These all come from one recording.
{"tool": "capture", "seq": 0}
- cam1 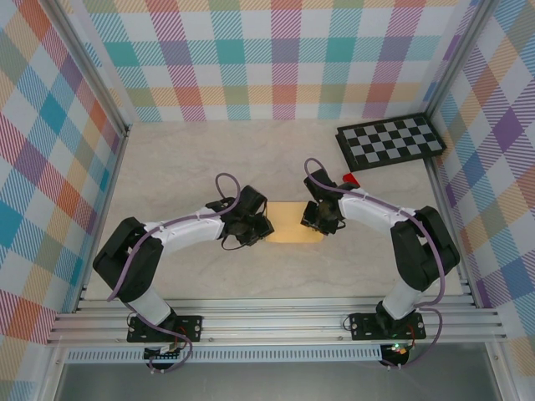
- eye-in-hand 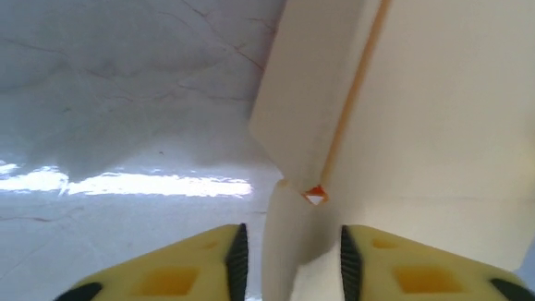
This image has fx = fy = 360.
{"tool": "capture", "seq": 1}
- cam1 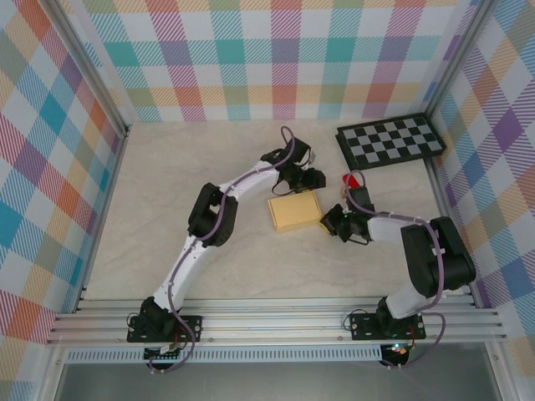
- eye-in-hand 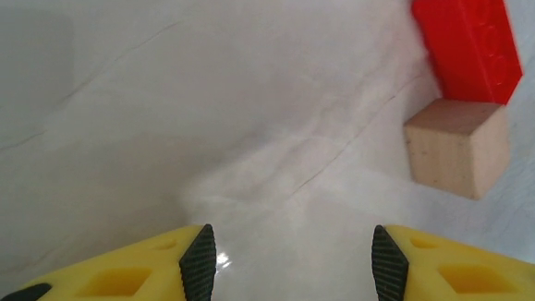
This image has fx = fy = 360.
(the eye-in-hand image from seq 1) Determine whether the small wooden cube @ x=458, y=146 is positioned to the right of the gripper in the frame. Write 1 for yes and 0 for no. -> 1
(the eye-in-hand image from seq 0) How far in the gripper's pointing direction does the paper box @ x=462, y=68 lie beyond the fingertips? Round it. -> around 3 cm
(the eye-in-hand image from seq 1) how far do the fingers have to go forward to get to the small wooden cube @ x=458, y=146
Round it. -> around 5 cm
